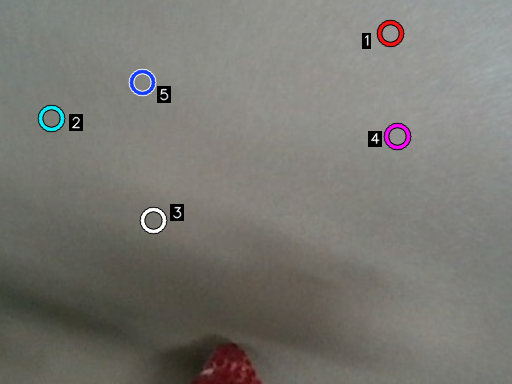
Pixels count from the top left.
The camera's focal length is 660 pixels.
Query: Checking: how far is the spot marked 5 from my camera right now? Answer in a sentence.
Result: The estimated depth of the spot marked 5 from the camera is 0.168 m.
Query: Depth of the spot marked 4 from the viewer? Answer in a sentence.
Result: The range from the camera to the spot marked 4 is 0.170 m.
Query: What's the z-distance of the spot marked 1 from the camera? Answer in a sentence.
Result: The spot marked 1 is at a depth of 0.163 m.
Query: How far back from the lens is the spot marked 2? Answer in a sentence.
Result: From the viewpoint of this photo, the spot marked 2 is 0.171 m away.
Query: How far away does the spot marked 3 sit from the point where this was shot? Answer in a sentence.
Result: Relative to the camera, the spot marked 3 sits at a depth of 0.177 m.
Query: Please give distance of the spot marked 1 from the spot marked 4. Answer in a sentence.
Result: The direct distance between the spot marked 1 and the spot marked 4 works out to 0.027 m.
